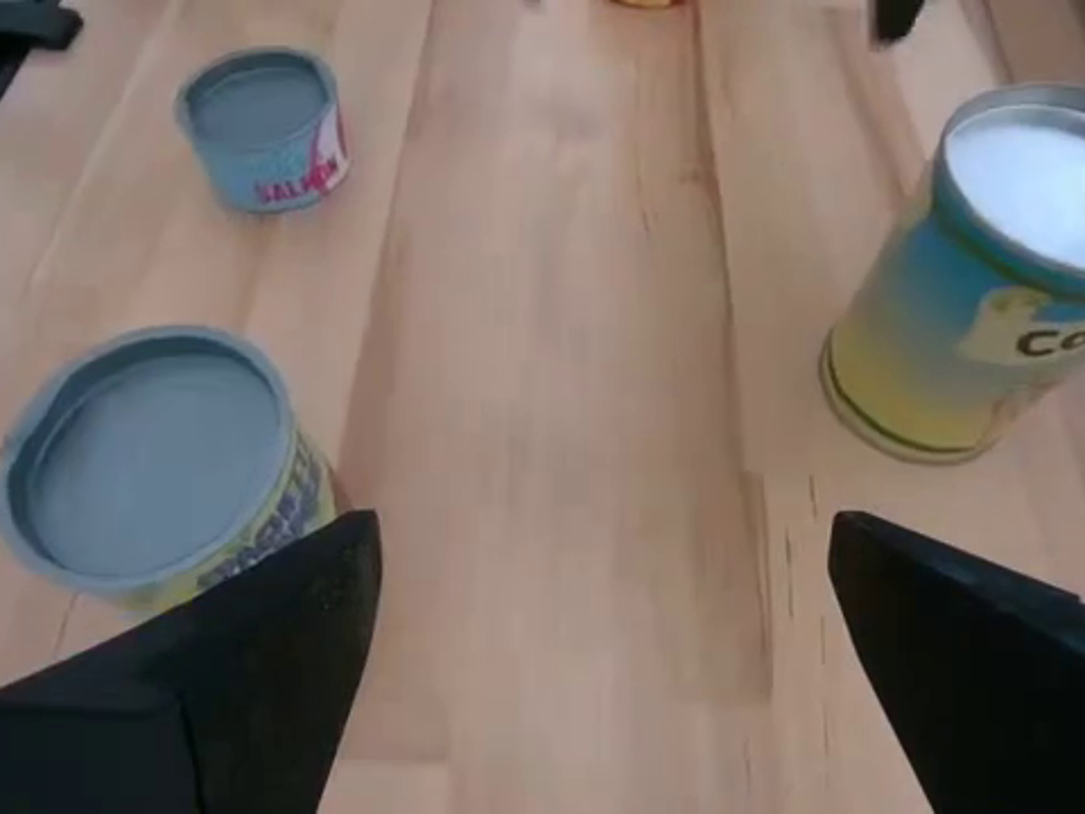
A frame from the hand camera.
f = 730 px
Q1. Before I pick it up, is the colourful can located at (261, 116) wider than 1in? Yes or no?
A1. Yes

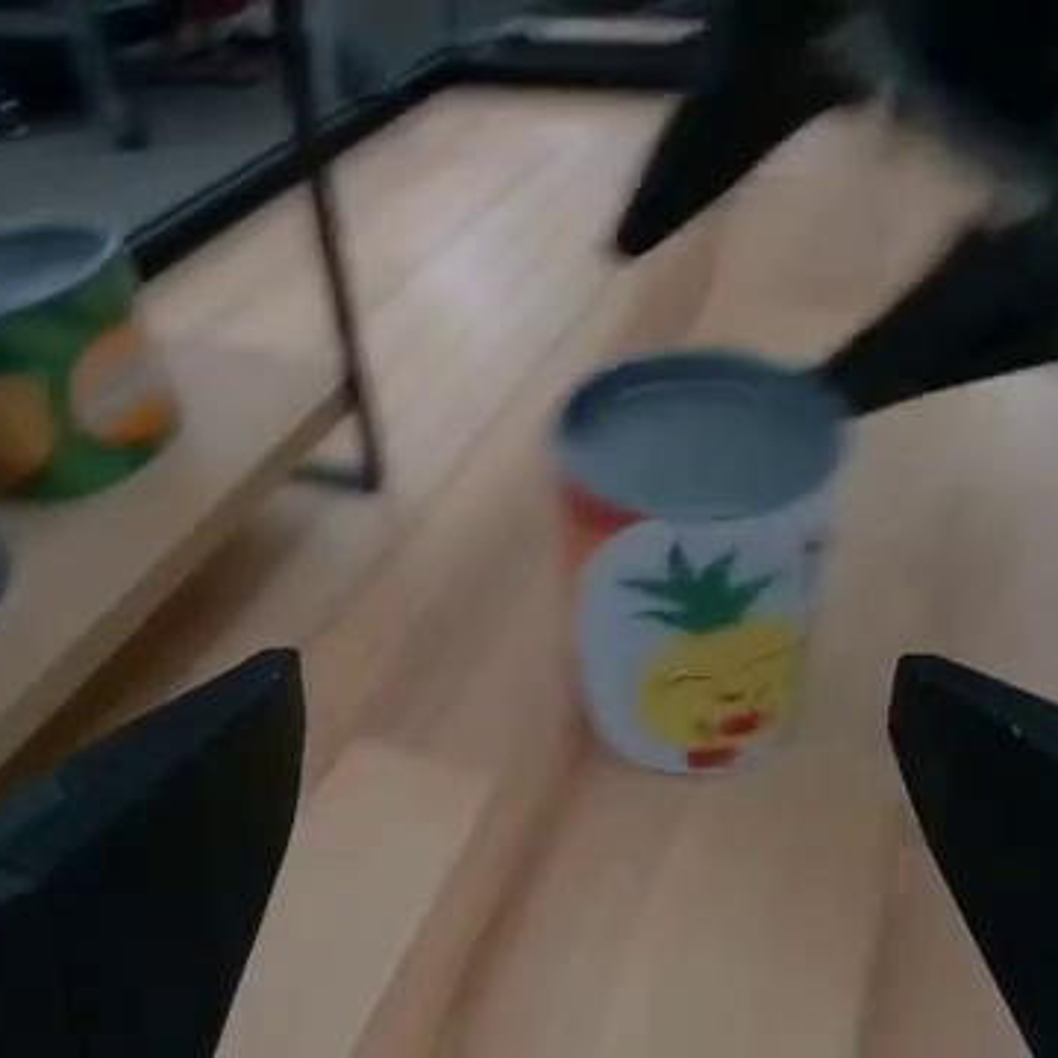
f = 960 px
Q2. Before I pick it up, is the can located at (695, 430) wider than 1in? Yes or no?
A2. Yes

